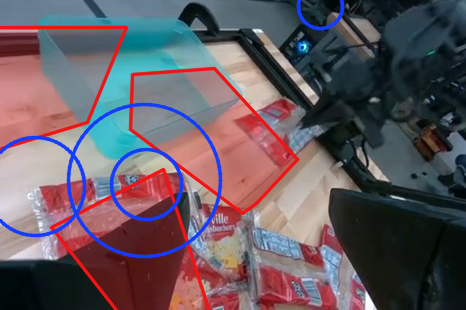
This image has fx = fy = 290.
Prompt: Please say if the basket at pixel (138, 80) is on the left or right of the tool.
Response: left

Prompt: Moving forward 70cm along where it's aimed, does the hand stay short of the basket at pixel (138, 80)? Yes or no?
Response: no

